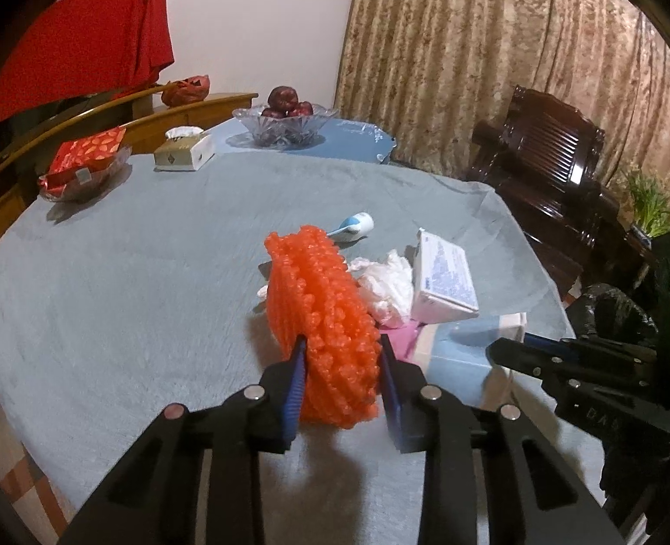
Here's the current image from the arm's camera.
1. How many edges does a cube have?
Twelve edges.
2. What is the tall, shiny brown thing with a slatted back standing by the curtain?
It is a dark wooden chair.
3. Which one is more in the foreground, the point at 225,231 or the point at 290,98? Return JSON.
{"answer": "point at 225,231"}
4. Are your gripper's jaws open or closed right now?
The jaws are open, with a gap between the two fingers.
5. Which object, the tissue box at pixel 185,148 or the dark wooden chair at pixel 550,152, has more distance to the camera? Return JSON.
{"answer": "dark wooden chair"}
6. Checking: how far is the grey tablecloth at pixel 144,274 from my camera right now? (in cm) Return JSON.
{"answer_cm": 25.0}
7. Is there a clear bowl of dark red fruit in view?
Yes, there is.
